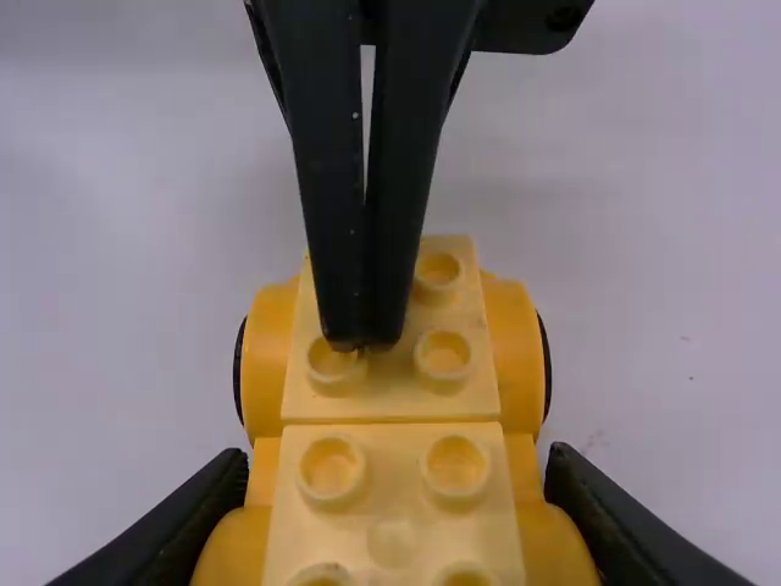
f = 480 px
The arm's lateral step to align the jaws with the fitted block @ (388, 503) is 1mm left.
